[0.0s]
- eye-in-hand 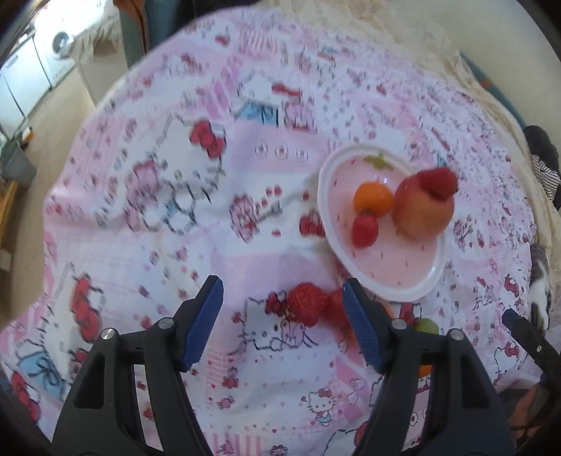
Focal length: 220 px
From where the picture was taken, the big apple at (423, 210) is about 0.195 m away.
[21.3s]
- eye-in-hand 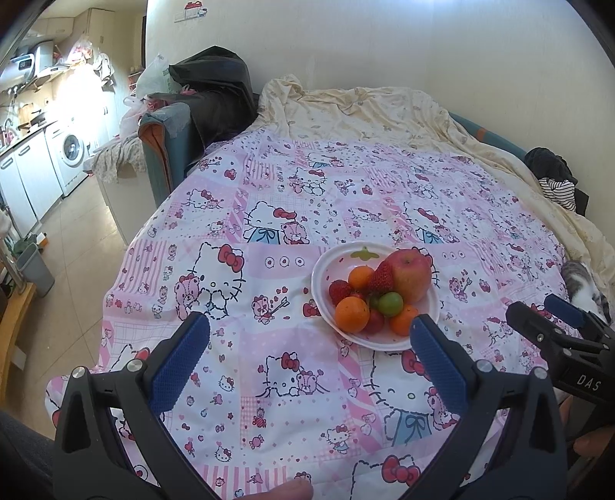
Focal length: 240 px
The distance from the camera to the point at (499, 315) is 0.301 m.
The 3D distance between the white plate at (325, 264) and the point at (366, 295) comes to 0.078 m.
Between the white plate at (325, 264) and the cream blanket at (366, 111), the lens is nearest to the white plate.
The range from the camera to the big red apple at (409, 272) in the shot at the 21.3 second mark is 0.297 m.
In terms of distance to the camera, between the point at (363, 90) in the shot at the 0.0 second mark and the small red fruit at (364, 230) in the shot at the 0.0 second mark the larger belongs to the point at (363, 90) in the shot at the 0.0 second mark.
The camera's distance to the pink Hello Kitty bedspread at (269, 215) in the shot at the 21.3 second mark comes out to 0.441 m.
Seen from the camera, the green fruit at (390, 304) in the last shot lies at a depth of 0.280 m.
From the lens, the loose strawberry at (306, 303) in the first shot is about 0.159 m away.
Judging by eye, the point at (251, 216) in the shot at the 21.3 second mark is 0.424 m from the camera.
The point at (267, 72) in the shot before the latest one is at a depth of 0.281 m.
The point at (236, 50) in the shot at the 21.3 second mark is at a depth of 1.058 m.
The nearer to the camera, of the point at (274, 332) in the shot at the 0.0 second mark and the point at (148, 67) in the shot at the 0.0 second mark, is the point at (274, 332) in the shot at the 0.0 second mark.
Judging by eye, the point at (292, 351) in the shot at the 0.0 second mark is 0.160 m from the camera.
